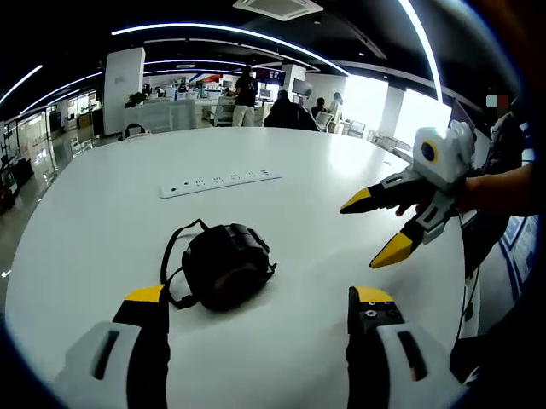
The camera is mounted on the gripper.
The camera's distance to the surface at (x=146, y=146) is greater than its distance to the case @ (x=225, y=266) by 413 millimeters.
Between the surface at (x=170, y=96) and the surface at (x=142, y=251), the one that comes first in depth is the surface at (x=142, y=251).
Seen from the camera, the surface at (x=350, y=238) lies at a depth of 310 millimeters.
The scene depth at the surface at (x=259, y=178) is 441 millimeters.
Measured in 3D, the distance from the surface at (x=259, y=178) to the case @ (x=225, y=266) is 320 millimeters.
